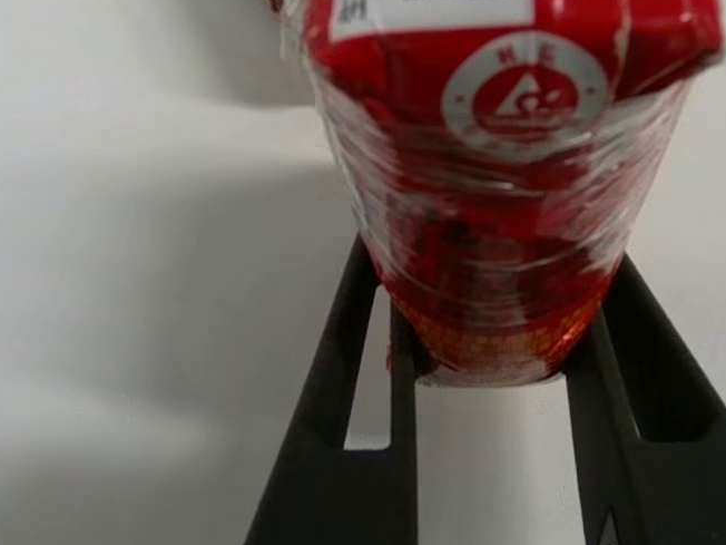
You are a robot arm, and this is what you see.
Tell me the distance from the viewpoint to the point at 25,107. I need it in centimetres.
20.1 centimetres
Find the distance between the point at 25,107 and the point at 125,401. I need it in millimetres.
92 millimetres
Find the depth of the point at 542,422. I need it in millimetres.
138 millimetres
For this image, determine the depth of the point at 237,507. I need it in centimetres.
14.4 centimetres
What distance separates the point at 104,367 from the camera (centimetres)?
16.3 centimetres
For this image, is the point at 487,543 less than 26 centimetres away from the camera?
yes
